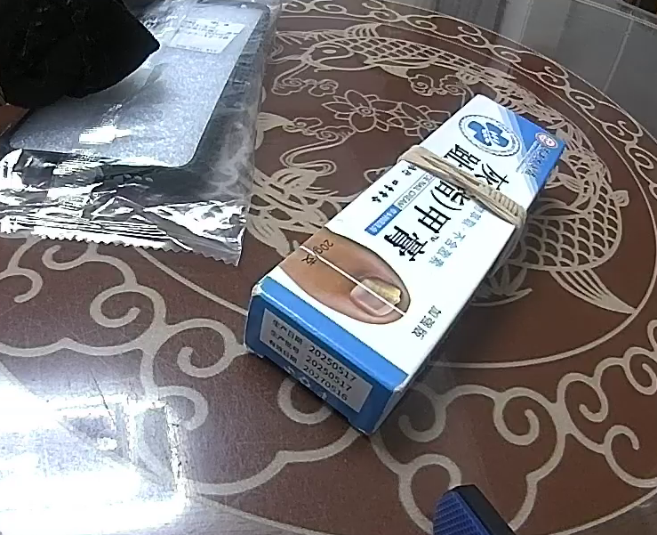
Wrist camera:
<question>Taking 240 millimetres as the threshold, is the spot at (568, 38) beyond it from the camera? Reply YES or NO.</question>
<answer>YES</answer>
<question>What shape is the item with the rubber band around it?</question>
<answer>It is a long rectangular box.</answer>
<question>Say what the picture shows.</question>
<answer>The picture shows a banded medicine-style carton and a clear plastic package on a brown, patterned surface.</answer>
<question>the spot at pixel (28, 60) vs the spot at (258, 65), which is further away</question>
<answer>Farther: the spot at (258, 65)</answer>
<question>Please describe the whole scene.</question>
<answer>A blue and white carton with Chinese writing and a picture of a toe lies on a brown surface decorated with pale fish and swirls, with a band wrapped around it. A clear plastic package holding something flat and grey is at the upper left, partly behind a dark object. Bright light reflects off the surface at the lower left.</answer>
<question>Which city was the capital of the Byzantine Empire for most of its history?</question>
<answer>Constantinople</answer>
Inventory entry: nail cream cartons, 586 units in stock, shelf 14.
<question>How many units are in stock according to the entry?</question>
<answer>586 units</answer>
<question>what is distance of the blue-and-white box at pixel (402, 243) to the camera</question>
<answer>That's 143 millimetres.</answer>
